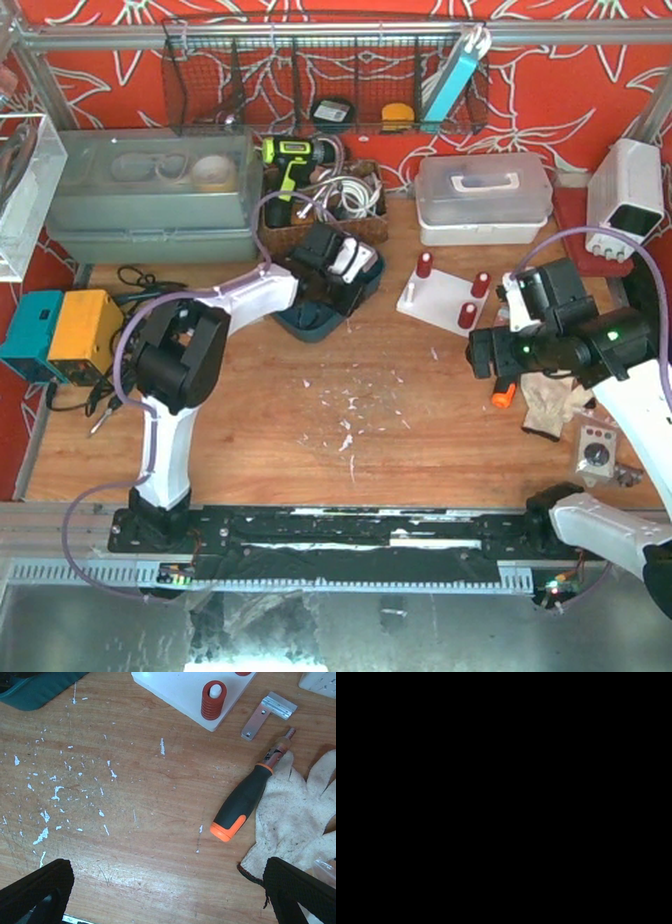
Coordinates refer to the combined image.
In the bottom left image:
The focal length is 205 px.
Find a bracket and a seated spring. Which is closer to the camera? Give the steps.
Bracket: pixel (267, 714), depth: about 29.7 cm
Seated spring: pixel (213, 698), depth: about 25.0 cm
Depths: 25.0 < 29.7
Closer to the camera: seated spring
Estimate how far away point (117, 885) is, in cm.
31.9
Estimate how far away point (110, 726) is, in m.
0.333
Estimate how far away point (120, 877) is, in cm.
31.9
